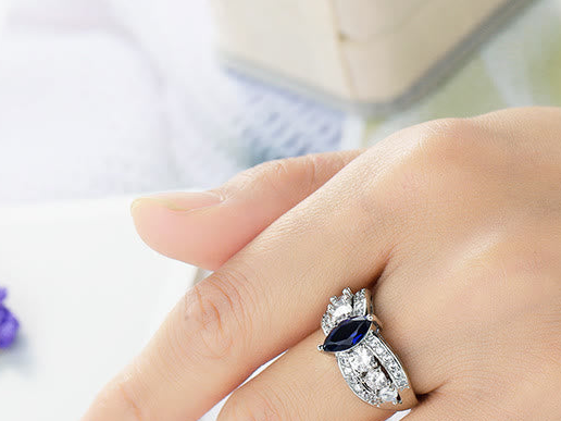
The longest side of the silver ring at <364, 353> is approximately 2 cm.
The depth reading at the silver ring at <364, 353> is 27 cm.
